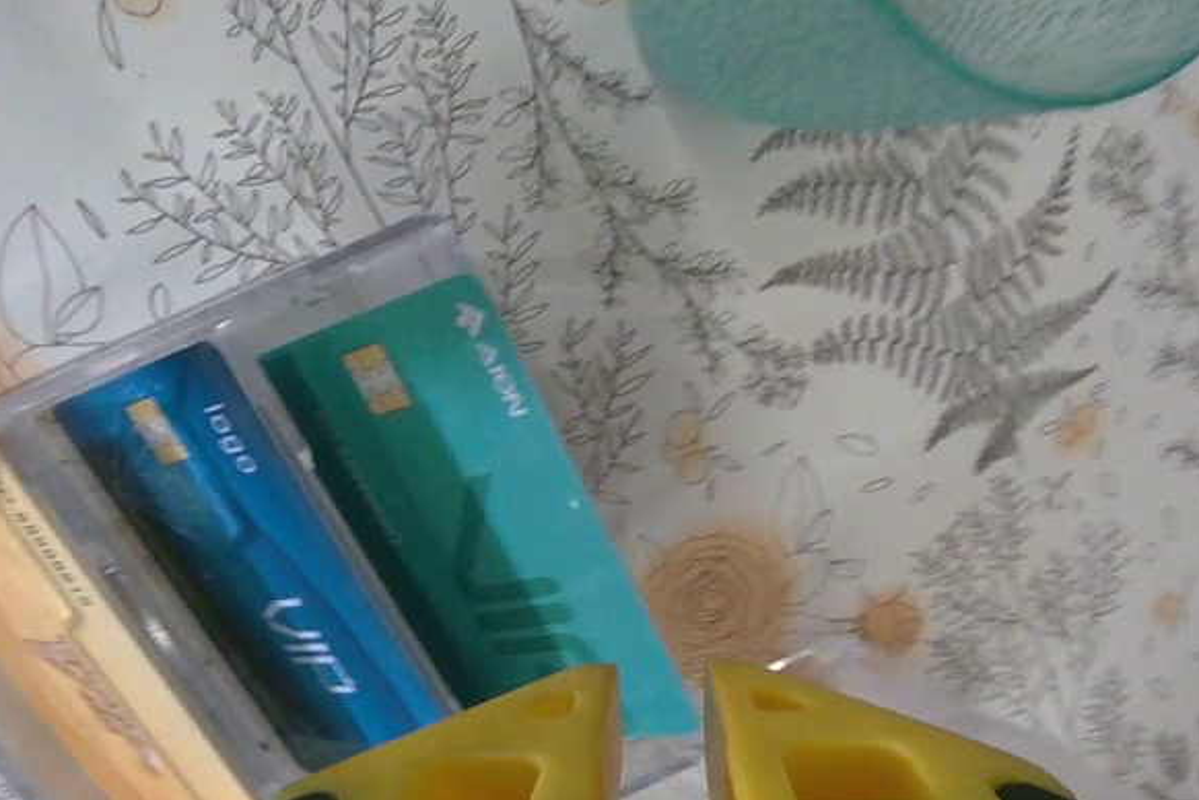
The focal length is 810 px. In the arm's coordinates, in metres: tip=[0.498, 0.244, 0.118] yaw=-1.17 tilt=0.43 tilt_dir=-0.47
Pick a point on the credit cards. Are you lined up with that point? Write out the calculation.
Credit cards: pixel (487, 497)
Spot straight below the gripper: (584, 583)
Error right in the image ~ -0.013 m
Error up in the image ~ 0.013 m
Image right, in the arm's axes = (cos(yaw), sin(yaw)) = (cos(-1.17), sin(-1.17)) = (0.390, -0.921)
Image up, in the arm's axes = (-sin(yaw), cos(yaw)) = (0.921, 0.390)
Move = error right * image right + error up * image up = -0.013 * (0.390, -0.921) + 0.013 * (0.921, 0.390) = (0.007, 0.017) m
New position = tip + move = (0.498, 0.244) + (0.007, 0.017) = (0.505, 0.261) m
Length of the move = sqrt(0.007**2 + 0.017**2) = 0.018 m
Lined up (within 0.02 m)? 0.018 < 0.02, so yes
